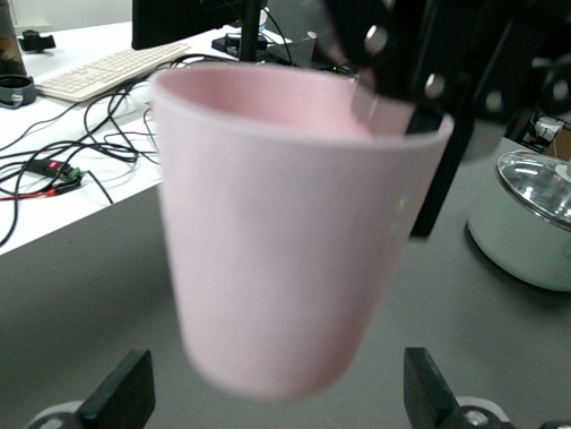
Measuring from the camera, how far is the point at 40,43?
1.065 metres

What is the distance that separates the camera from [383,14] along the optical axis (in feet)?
0.423

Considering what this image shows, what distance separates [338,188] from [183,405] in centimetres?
43.6

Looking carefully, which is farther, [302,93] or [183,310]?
[302,93]

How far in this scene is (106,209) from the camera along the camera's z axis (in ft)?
2.269

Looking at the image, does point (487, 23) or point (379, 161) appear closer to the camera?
point (379, 161)

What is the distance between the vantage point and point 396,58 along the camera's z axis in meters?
0.135

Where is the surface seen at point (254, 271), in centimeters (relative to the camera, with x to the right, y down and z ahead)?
(-0.9, 1.7, 13.1)

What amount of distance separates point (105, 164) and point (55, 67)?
0.410 m

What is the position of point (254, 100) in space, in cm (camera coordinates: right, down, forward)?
(-1.2, -4.7, 18.2)

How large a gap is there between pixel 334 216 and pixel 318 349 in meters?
0.054

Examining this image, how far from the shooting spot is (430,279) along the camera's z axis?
2.245ft

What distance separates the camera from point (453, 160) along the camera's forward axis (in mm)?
152

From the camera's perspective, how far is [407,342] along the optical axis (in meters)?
0.584

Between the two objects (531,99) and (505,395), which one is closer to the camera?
(531,99)

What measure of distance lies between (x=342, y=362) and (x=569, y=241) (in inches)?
23.68

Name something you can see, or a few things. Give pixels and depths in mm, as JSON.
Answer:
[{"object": "cup", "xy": [294, 230], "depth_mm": 122}]

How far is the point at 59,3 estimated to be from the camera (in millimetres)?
2122
